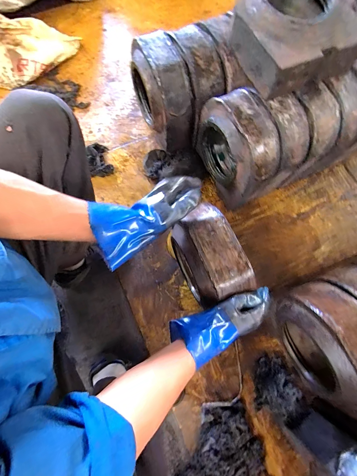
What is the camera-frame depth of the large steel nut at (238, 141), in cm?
73.5
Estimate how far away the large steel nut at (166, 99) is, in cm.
78.1
